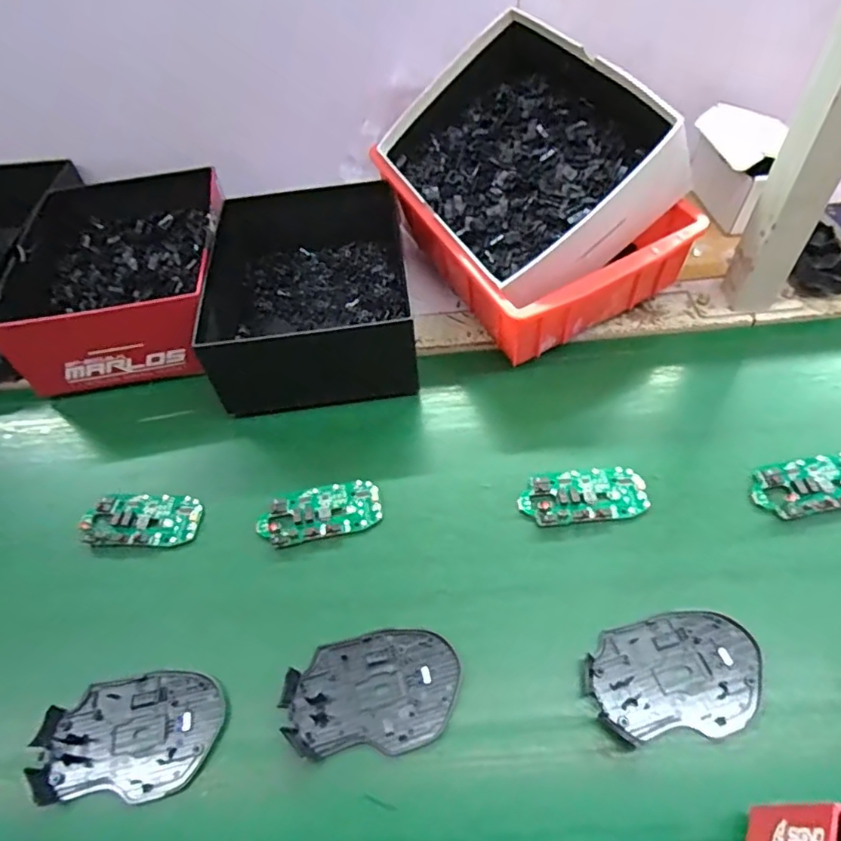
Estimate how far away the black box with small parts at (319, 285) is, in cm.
55.7
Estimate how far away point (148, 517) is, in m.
0.46
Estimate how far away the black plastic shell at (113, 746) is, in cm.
36.5
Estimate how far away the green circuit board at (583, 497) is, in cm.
44.7
